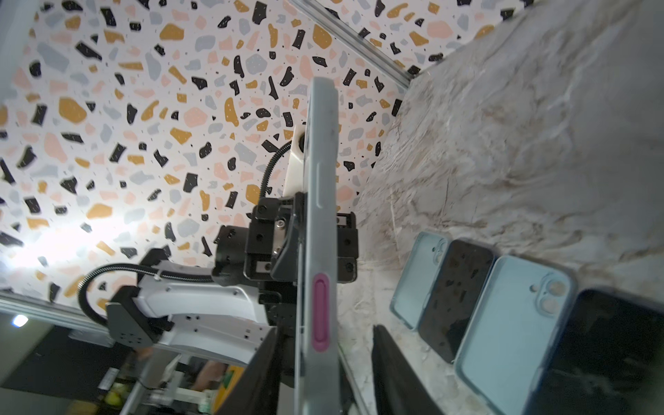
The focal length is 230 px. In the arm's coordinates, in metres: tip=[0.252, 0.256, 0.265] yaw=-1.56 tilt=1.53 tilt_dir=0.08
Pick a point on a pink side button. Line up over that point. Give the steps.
Pink side button: at (321, 312)
Going straight down, the gripper lands: below the image
Error right in the image ~ 0.024 m
Error up in the image ~ -0.009 m (measured parallel to the ground, though from here the point appears above the landing spot)
Image right, in the arm's axes = (cos(yaw), sin(yaw)) = (cos(-1.56), sin(-1.56)) = (0.011, -1.000)
Image up, in the arm's axes = (-sin(yaw), cos(yaw)) = (1.000, 0.011)
Move = error right * image right + error up * image up = 0.024 * (0.011, -1.000) + (-0.009) * (1.000, 0.011) = (-0.009, -0.024) m
New position = tip + move = (0.252, 0.256) + (-0.009, -0.024) = (0.243, 0.232) m
Length of the move = sqrt((-0.009)**2 + (-0.024)**2) = 0.026 m
Lined up before the move (within 0.02 m)? 0.026 >= 0.02, so no
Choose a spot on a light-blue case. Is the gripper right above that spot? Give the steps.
Light-blue case: at (418, 280)
Going straight down, the gripper lands: below the image
Error right in the image ~ -0.103 m
Error up in the image ~ 0.220 m
Image right, in the arm's axes = (cos(yaw), sin(yaw)) = (cos(-1.56), sin(-1.56)) = (0.011, -1.000)
Image up, in the arm's axes = (-sin(yaw), cos(yaw)) = (1.000, 0.011)
Move = error right * image right + error up * image up = -0.103 * (0.011, -1.000) + 0.220 * (1.000, 0.011) = (0.219, 0.105) m
New position = tip + move = (0.252, 0.256) + (0.219, 0.105) = (0.471, 0.361) m
Length of the move = sqrt(0.219**2 + 0.105**2) = 0.243 m
Lined up (within 0.02 m)? 0.243 >= 0.02, so no
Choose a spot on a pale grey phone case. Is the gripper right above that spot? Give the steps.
Pale grey phone case: at (320, 201)
Going straight down, the gripper lands: below the image
Error right in the image ~ 0.042 m
Error up in the image ~ 0.018 m
Image right, in the arm's axes = (cos(yaw), sin(yaw)) = (cos(-1.56), sin(-1.56)) = (0.011, -1.000)
Image up, in the arm's axes = (-sin(yaw), cos(yaw)) = (1.000, 0.011)
Move = error right * image right + error up * image up = 0.042 * (0.011, -1.000) + 0.018 * (1.000, 0.011) = (0.018, -0.042) m
New position = tip + move = (0.252, 0.256) + (0.018, -0.042) = (0.270, 0.214) m
Length of the move = sqrt(0.018**2 + (-0.042)**2) = 0.046 m
Lined up (within 0.02 m)? 0.046 >= 0.02, so no
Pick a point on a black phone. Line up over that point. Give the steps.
Black phone: at (457, 298)
Going straight down, the gripper lands: below the image
Error right in the image ~ -0.057 m
Error up in the image ~ 0.154 m
Image right, in the arm's axes = (cos(yaw), sin(yaw)) = (cos(-1.56), sin(-1.56)) = (0.011, -1.000)
Image up, in the arm's axes = (-sin(yaw), cos(yaw)) = (1.000, 0.011)
Move = error right * image right + error up * image up = -0.057 * (0.011, -1.000) + 0.154 * (1.000, 0.011) = (0.153, 0.059) m
New position = tip + move = (0.252, 0.256) + (0.153, 0.059) = (0.405, 0.315) m
Length of the move = sqrt(0.153**2 + 0.059**2) = 0.164 m
Lined up before the move (within 0.02 m)? 0.164 >= 0.02, so no
